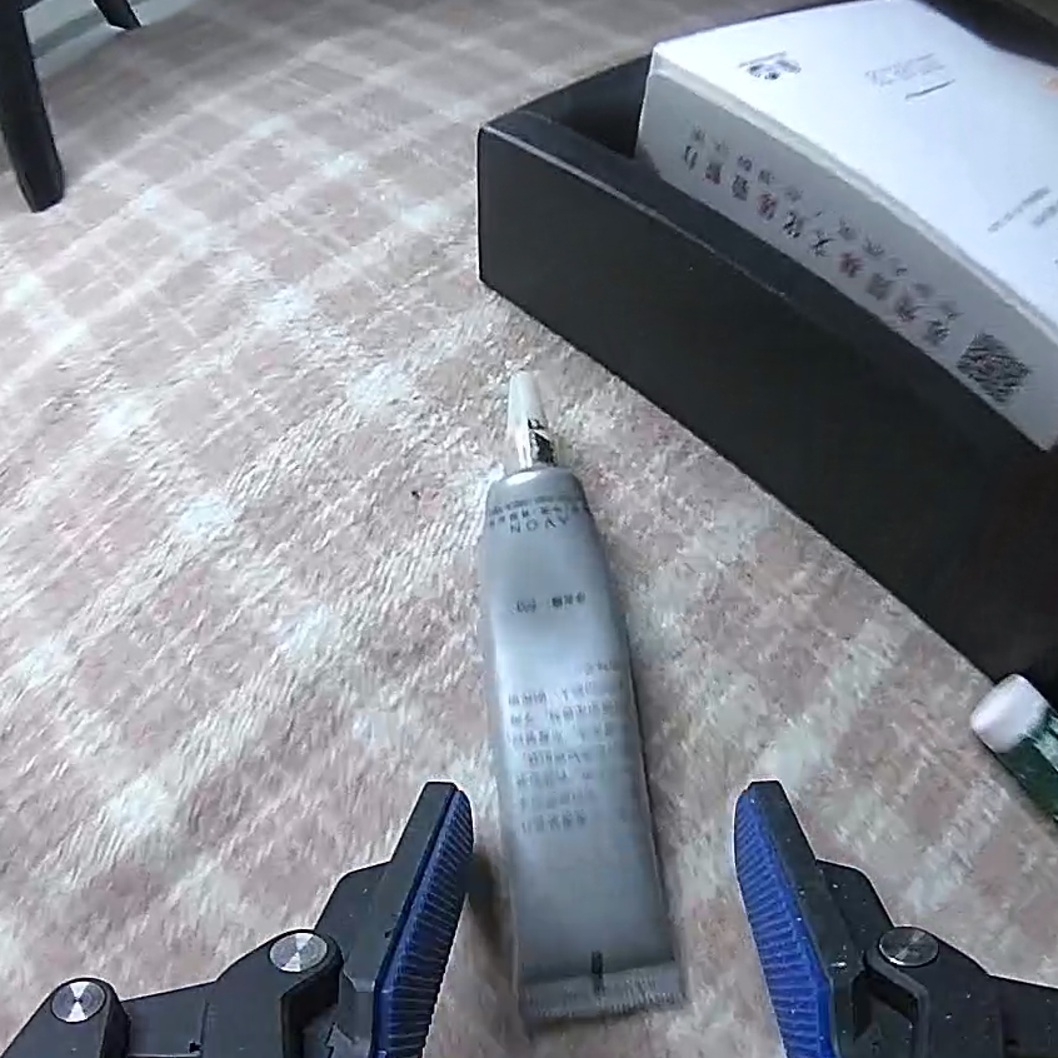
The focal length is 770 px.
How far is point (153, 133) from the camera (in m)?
0.20
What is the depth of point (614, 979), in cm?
12.1
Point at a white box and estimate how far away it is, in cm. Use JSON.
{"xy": [869, 139], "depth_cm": 13.0}
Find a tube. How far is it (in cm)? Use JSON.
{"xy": [592, 929], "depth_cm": 12.3}
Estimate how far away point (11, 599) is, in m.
0.13
